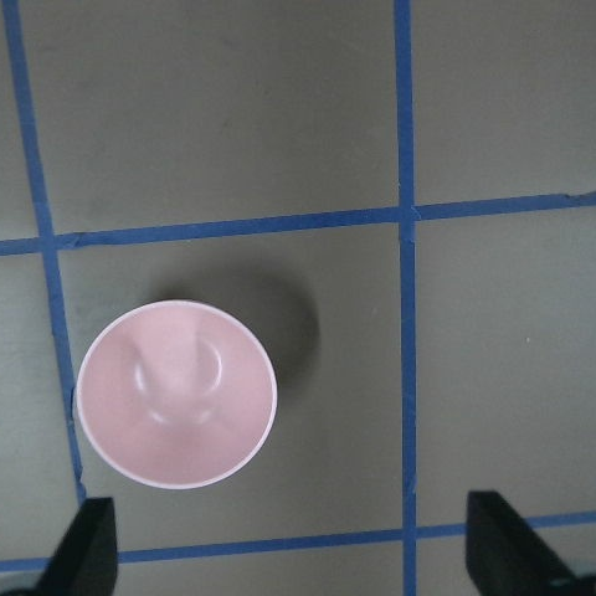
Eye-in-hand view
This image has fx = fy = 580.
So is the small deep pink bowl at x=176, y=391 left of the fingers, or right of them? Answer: left
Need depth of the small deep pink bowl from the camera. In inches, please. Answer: about 15.6 inches
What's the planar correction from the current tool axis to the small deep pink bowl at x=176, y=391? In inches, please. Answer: left 2.4 inches, down 1.2 inches
